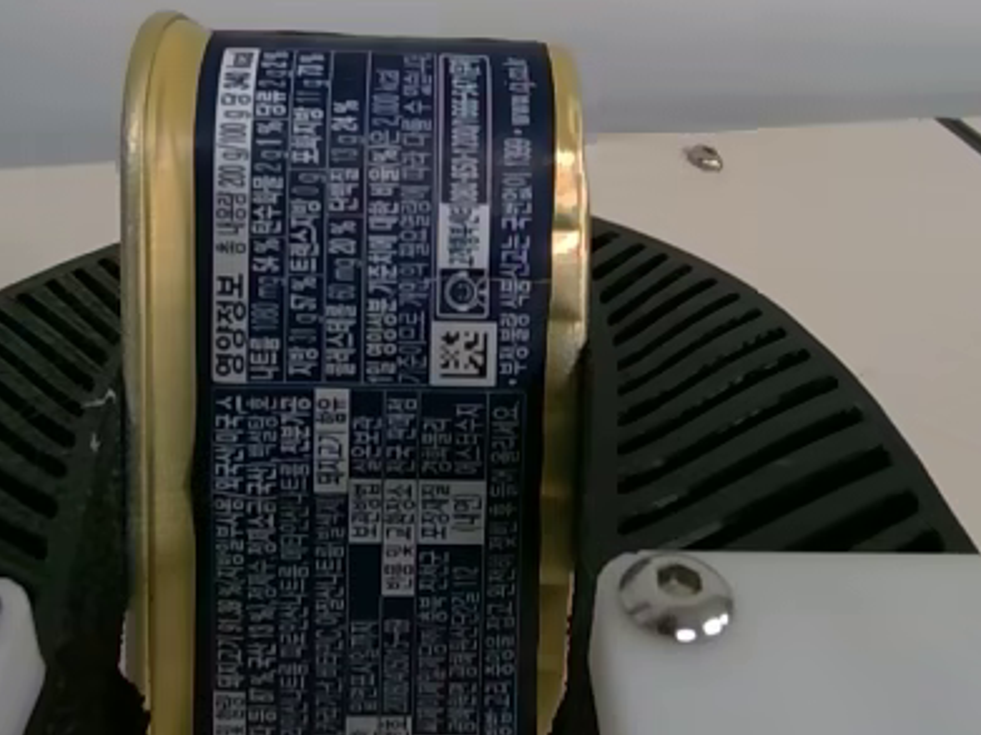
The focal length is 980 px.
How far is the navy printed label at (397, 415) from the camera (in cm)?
10.1
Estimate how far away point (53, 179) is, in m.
0.28
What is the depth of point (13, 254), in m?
0.26
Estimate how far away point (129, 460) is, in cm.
9.8
